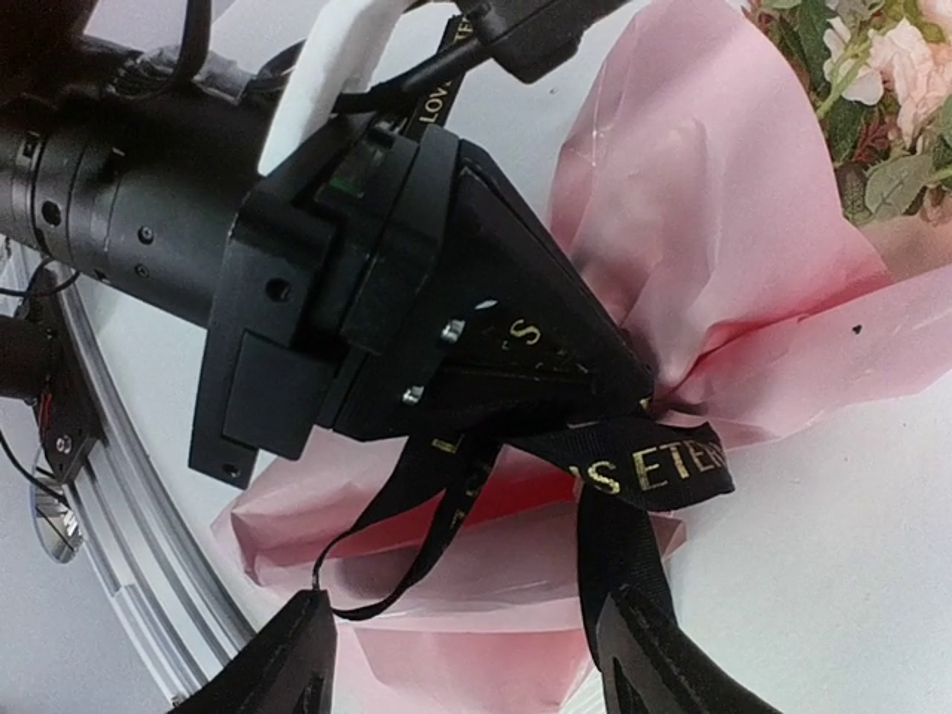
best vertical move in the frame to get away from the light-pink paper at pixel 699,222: down
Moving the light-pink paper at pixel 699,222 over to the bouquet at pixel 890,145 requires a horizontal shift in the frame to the right.
